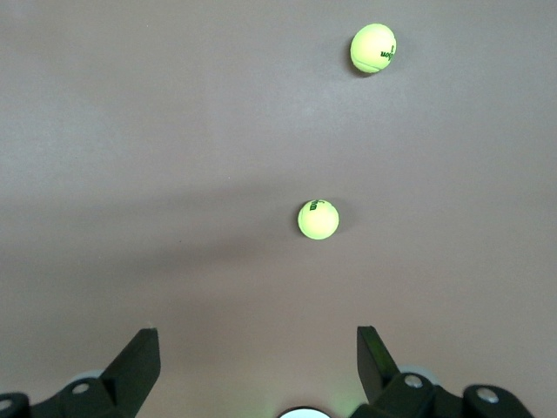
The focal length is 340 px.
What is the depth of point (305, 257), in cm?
62.9
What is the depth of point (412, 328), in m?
0.662
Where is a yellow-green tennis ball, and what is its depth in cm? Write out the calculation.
Pixel: (374, 43)
Edges: (357, 32), (388, 63)
Size in pixels = √((388 − 357)² + (63 − 32)²) = 44 px
Physical size ≈ 6.7 cm
Depth = focal length × physical size ÷ size in pixels = 340 × 6.7 ÷ 44 = 51.8 cm
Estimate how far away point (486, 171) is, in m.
0.588
